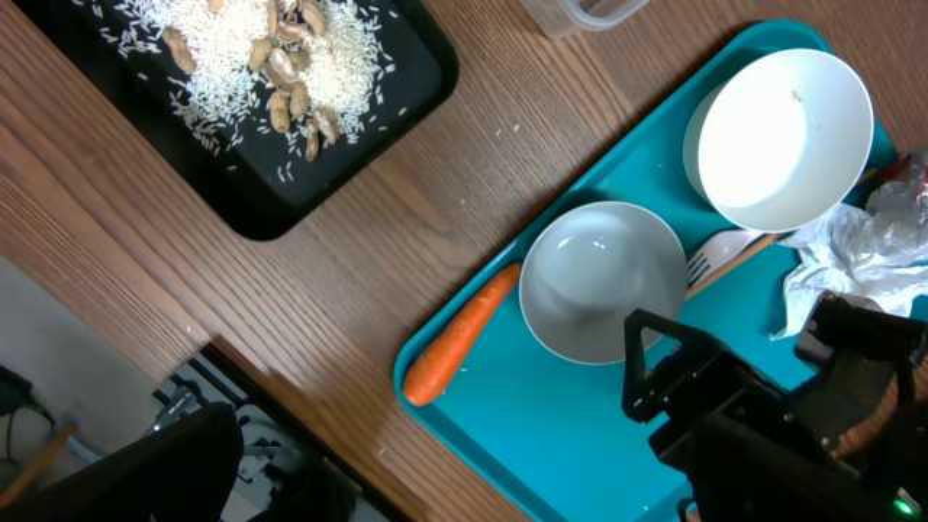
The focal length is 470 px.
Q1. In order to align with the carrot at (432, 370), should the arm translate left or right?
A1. I'm going with left.

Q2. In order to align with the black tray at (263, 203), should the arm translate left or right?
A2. I'm going with left.

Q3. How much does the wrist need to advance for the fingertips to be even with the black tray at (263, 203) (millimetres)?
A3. Close to 256 millimetres.

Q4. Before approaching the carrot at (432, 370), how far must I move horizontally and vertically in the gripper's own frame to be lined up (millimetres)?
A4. It's 25 millimetres left and 160 millimetres down in the gripper's frame.

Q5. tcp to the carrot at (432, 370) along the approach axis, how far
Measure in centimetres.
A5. Approx. 21.6 centimetres.

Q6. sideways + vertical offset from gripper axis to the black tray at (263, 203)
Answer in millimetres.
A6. It's 148 millimetres left and 40 millimetres down.

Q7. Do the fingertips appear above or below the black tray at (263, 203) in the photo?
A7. The fingertips appear below the black tray at (263, 203) in the photo.

